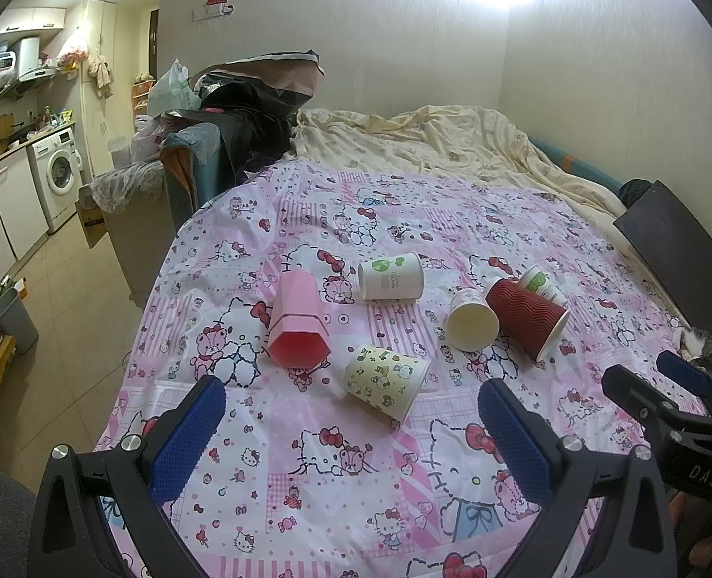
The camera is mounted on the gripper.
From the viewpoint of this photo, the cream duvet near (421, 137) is 131.9 centimeters away.
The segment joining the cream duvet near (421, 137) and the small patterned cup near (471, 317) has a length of 125.9 centimeters.
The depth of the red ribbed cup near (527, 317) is 35.7 centimeters.
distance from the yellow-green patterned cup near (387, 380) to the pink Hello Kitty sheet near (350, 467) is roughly 8.9 centimeters
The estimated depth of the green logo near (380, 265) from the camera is 40.3 centimeters.
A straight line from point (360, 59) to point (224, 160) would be 122.2 centimeters long.
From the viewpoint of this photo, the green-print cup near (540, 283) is 40.3 centimeters away.
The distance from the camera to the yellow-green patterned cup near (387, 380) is 26.0 centimeters.
